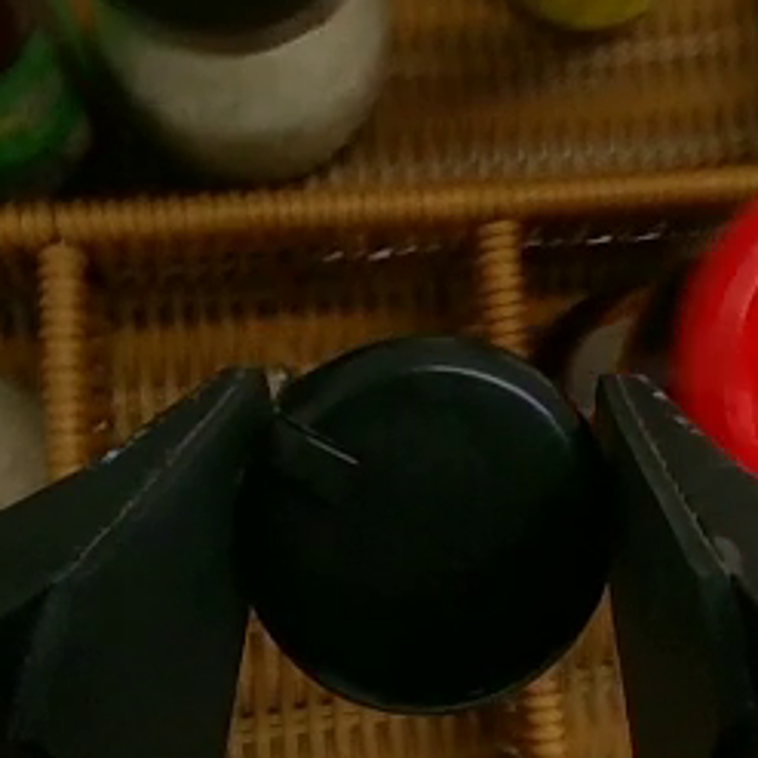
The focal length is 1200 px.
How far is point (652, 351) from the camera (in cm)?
16.6
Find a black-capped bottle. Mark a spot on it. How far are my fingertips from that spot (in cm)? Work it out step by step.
Where the fingertips would meet: at (430, 401), depth: about 14.9 cm
Black-capped bottle: at (425, 575), depth: about 12.6 cm
Ahead = object depth - fingertip depth = 12.6 - 14.9 = -2.3 cm
Right of the fingertips: about 0.0 cm
Down from the fingertips: about 1.6 cm
Total distance = sqrt(ahead^2 + right^2 + down^2) = sqrt((-2.3)^2 + 0.0^2 + 1.6^2) = 2.8 cm
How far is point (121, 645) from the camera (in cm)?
8.4
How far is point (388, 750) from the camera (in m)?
0.264
